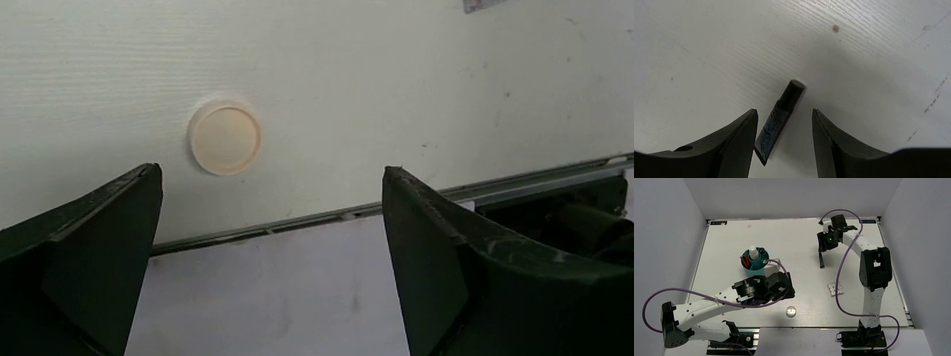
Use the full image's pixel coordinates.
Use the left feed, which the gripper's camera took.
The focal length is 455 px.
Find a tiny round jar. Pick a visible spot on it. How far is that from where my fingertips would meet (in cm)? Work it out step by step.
Where the fingertips would meet: pixel (269, 175), depth ~ 14.9 cm
Tiny round jar: pixel (226, 138), depth ~ 30.4 cm
Ahead = object depth - fingertip depth = 30.4 - 14.9 = 15.5 cm
Right of the fingertips ~ -3.5 cm
Down from the fingertips ~ -0.8 cm
Total distance = sqrt(ahead**2 + right**2 + down**2) = sqrt(15.5**2 + (-3.5)**2 + (-0.8)**2) = 15.9 cm
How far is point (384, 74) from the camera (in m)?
0.352
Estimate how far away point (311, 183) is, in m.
0.349
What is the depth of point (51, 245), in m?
0.083
